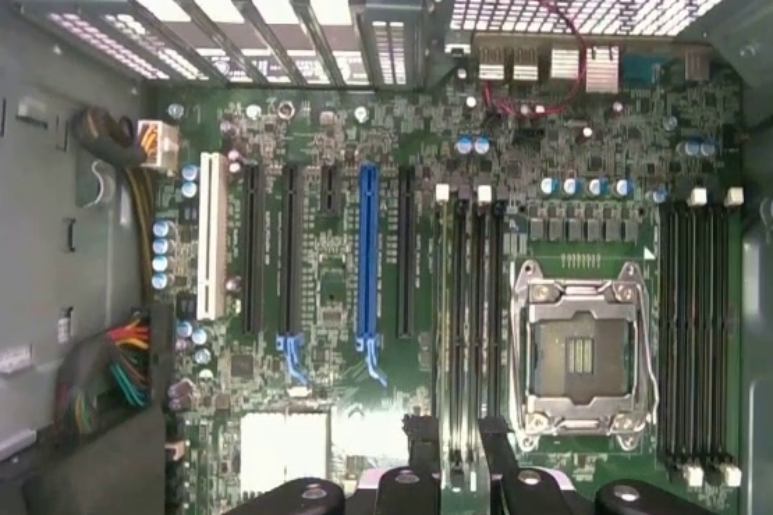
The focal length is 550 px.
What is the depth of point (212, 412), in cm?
29.6
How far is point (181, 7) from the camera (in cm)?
20.0
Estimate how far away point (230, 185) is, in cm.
29.9
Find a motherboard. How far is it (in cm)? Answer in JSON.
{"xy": [378, 258], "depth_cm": 30.0}
